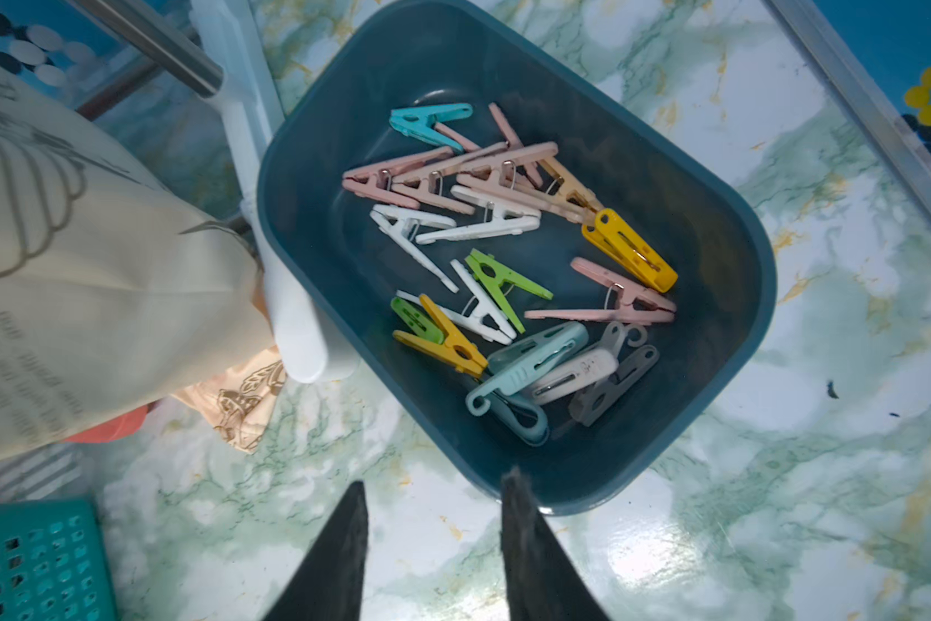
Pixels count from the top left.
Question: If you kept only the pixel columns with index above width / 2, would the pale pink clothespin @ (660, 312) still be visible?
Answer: yes

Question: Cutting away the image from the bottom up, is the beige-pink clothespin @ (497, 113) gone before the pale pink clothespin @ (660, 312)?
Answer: no

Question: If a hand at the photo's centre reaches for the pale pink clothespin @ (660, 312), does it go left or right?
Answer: right

